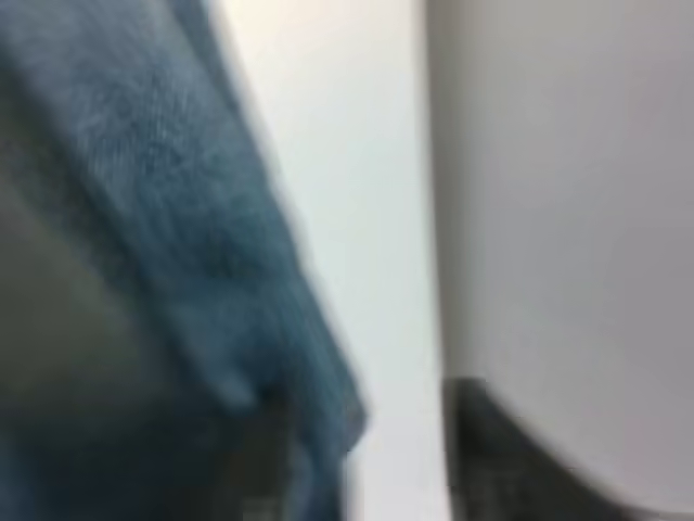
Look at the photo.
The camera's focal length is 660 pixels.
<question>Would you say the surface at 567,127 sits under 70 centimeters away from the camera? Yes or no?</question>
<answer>yes</answer>
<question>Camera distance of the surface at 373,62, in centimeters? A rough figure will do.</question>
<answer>35 centimeters</answer>
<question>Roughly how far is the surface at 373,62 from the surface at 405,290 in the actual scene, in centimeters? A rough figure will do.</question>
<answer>12 centimeters</answer>
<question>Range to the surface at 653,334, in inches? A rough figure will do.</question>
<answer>13 inches</answer>
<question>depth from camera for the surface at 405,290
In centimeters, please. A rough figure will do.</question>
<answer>36 centimeters</answer>
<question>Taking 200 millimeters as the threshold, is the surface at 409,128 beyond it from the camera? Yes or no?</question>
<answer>yes</answer>
